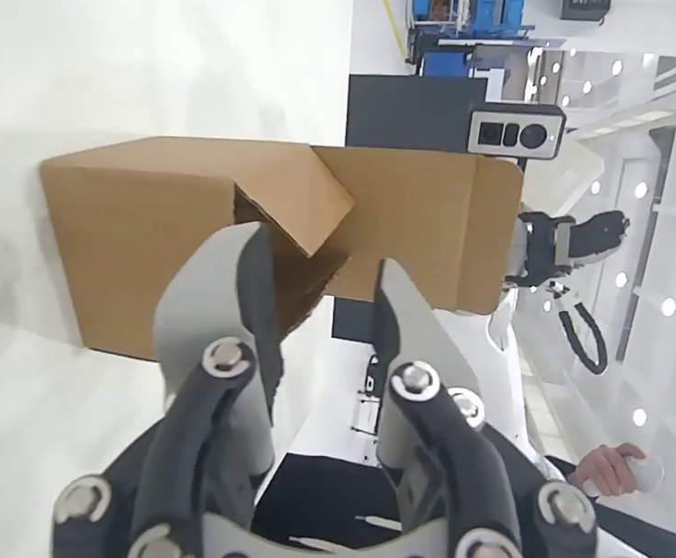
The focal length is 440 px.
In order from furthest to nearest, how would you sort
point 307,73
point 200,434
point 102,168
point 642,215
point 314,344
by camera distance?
1. point 642,215
2. point 314,344
3. point 307,73
4. point 102,168
5. point 200,434

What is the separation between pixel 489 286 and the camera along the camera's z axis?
0.686 feet

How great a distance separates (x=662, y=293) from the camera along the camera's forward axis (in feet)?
22.69

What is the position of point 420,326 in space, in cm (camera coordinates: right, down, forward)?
(1.9, 1.1, 10.3)

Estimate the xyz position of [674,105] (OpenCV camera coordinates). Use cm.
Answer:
(569.5, -293.6, 719.1)

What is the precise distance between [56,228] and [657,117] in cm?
964.5

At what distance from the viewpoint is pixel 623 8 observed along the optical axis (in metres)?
6.82

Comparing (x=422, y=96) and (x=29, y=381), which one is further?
(x=422, y=96)

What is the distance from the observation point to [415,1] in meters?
6.64

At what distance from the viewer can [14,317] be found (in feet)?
0.51

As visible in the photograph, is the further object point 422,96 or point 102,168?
point 422,96

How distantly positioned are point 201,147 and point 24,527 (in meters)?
0.18

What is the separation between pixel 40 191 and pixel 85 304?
0.161 feet

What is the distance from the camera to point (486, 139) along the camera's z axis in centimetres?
31.9

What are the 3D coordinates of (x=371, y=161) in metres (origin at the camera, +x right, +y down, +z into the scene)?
(0.016, -0.055, 0.205)

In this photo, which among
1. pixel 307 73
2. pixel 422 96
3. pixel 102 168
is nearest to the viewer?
pixel 102 168

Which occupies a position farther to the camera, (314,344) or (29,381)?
(314,344)

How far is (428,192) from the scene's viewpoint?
204 mm

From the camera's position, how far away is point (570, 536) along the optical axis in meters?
0.07

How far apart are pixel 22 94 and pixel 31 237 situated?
0.05 m

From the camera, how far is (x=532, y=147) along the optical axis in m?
0.31

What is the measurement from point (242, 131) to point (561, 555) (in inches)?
12.24
